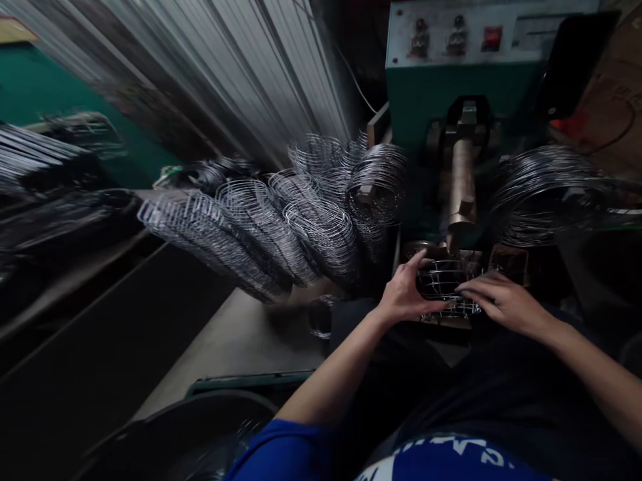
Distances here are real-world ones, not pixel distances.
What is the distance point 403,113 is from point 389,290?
504 millimetres

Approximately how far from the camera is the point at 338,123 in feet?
3.762

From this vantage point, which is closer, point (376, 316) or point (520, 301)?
point (520, 301)

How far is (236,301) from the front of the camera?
1324 mm

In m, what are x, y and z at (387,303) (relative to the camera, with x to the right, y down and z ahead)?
(0.104, 0.137, 0.326)

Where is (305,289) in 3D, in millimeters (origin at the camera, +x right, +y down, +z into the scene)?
(-70, 346, 1219)

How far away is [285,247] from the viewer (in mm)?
902

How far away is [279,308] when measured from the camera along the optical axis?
1210mm

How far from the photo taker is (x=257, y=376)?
70.8cm

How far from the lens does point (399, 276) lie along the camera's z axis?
0.326 m

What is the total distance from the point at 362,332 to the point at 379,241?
2.034 feet

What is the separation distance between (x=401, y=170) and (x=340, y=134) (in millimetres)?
939

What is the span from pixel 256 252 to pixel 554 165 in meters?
0.993

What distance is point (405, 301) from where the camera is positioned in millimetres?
308

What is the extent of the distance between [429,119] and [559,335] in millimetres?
563

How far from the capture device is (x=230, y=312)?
1313 mm

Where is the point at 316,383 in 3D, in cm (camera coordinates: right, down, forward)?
(-0.3, 26.0, 30.8)

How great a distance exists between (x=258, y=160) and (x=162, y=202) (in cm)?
100.8

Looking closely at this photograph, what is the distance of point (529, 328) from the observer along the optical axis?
19.0 centimetres
